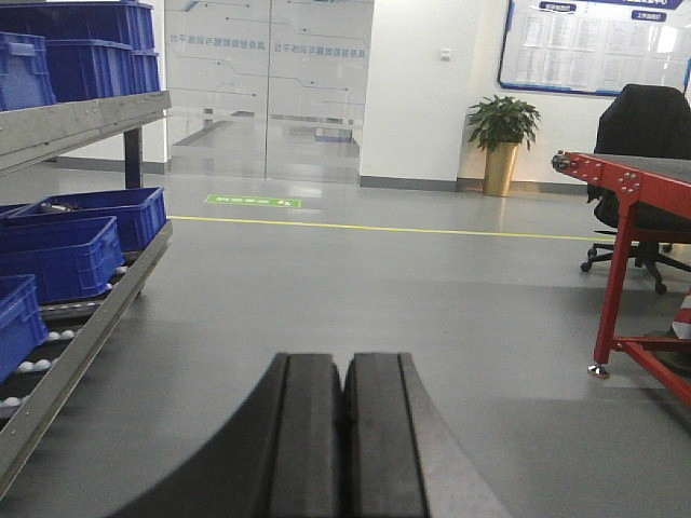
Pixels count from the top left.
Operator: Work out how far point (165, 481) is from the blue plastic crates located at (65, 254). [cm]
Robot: I get 157.4 cm.
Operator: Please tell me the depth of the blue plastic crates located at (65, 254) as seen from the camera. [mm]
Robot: The blue plastic crates located at (65, 254) sits about 1477 mm away.
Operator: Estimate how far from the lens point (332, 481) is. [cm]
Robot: Its depth is about 7.7 cm.
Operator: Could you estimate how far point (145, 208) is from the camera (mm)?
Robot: Maybe 1959 mm.
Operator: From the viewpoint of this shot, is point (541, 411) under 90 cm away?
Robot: no
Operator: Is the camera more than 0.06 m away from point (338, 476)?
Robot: yes
